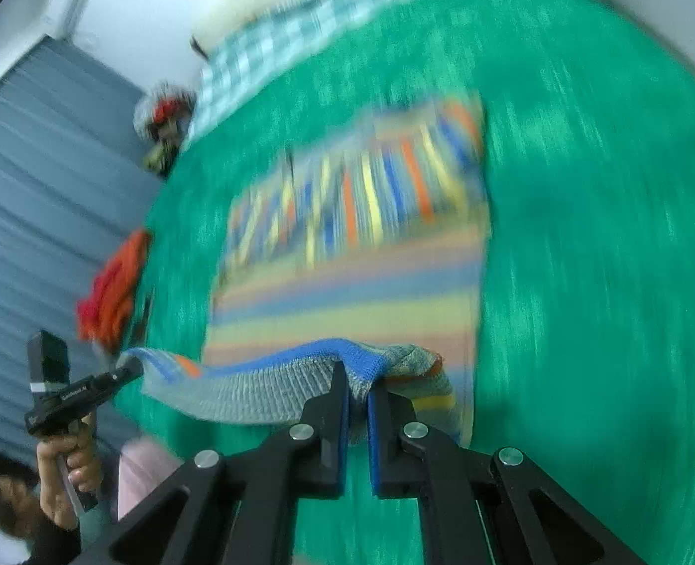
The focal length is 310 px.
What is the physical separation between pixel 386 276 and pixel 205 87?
6.021ft

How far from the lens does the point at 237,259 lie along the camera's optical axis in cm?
42.4

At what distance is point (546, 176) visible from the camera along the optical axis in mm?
196

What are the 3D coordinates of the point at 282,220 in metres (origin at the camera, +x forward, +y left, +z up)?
(0.388, 0.085, 0.080)

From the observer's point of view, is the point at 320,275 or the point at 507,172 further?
the point at 320,275

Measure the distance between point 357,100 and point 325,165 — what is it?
5.91 inches

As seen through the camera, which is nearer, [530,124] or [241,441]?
[530,124]

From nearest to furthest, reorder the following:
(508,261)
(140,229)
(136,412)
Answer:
1. (508,261)
2. (136,412)
3. (140,229)

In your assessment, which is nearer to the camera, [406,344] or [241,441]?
[406,344]

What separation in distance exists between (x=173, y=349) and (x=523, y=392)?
50.4 centimetres

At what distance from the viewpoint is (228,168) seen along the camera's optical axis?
0.66m

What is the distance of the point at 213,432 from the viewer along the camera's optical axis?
1.026 ft

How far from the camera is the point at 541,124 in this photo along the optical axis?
0.21m

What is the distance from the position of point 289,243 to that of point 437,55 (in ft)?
1.19

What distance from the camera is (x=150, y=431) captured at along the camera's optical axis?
16.49 inches

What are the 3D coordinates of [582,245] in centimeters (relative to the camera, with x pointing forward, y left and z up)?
(16.3, -15.8, 2.7)

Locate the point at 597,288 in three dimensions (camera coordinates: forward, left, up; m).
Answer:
(0.148, -0.157, -0.002)

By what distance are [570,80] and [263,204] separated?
0.44m

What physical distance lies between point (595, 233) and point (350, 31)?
90.2 cm

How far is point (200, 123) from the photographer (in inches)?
55.32

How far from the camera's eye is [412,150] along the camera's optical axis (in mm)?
293

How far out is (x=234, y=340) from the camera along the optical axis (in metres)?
0.36

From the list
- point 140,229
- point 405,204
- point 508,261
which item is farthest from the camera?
point 140,229
